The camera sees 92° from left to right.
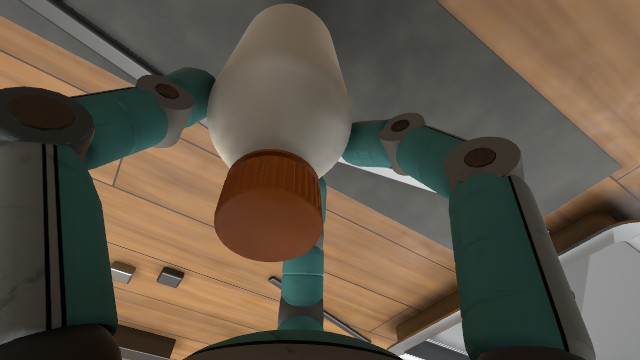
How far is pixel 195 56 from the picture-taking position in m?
0.29

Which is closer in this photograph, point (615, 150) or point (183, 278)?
point (615, 150)

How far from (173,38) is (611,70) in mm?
415

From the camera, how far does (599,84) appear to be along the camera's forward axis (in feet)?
1.01

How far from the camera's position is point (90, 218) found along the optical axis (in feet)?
0.23

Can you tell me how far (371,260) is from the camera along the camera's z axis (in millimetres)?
488

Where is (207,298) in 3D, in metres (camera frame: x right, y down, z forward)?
(-0.203, 0.214, 0.561)

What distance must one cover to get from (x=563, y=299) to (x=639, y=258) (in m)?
0.60

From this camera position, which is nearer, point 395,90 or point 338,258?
point 395,90

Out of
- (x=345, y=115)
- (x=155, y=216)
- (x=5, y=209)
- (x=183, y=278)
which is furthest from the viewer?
(x=183, y=278)

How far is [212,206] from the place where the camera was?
41.8 cm

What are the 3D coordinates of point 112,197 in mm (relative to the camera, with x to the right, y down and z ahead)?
(-273, 23, 409)

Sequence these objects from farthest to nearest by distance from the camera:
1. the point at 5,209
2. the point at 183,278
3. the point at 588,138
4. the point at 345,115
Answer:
the point at 183,278, the point at 588,138, the point at 345,115, the point at 5,209

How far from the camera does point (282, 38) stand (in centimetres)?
13.7

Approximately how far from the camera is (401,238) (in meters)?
0.46

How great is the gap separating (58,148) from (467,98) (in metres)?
0.33

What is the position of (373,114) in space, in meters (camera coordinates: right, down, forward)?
(0.056, -0.069, 0.328)

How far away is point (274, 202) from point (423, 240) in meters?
0.41

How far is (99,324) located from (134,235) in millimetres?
455

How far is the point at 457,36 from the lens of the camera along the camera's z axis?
11.00 inches

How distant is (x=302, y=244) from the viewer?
0.10 metres

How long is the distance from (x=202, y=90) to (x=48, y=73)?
29.0cm

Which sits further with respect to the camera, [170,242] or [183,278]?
[183,278]
